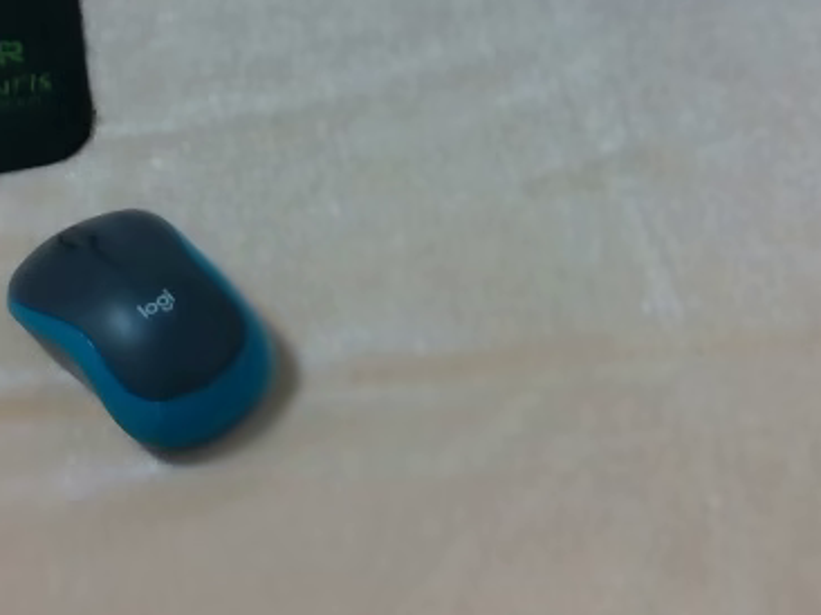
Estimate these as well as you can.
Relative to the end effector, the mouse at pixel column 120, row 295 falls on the left.
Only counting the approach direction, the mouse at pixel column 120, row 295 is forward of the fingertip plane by 26.1 centimetres.
